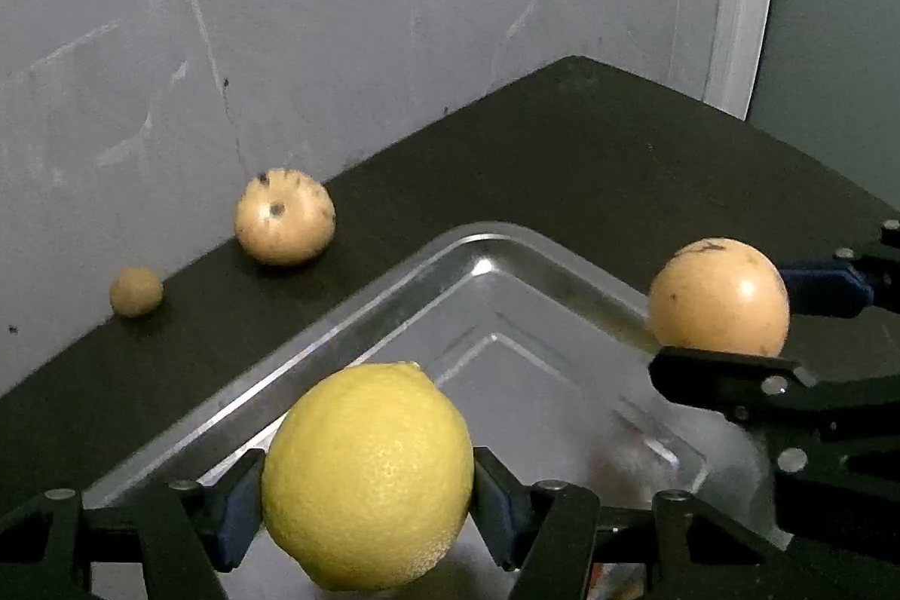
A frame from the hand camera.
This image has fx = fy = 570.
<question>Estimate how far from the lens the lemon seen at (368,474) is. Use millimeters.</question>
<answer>106 mm.</answer>
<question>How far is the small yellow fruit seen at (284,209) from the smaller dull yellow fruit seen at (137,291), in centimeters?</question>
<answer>8.5 cm.</answer>
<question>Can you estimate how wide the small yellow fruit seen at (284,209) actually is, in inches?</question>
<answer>1.9 in.</answer>
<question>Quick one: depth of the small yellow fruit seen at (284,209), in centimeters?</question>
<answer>25.6 cm.</answer>
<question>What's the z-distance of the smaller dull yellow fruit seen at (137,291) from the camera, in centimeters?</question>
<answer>26.4 cm.</answer>
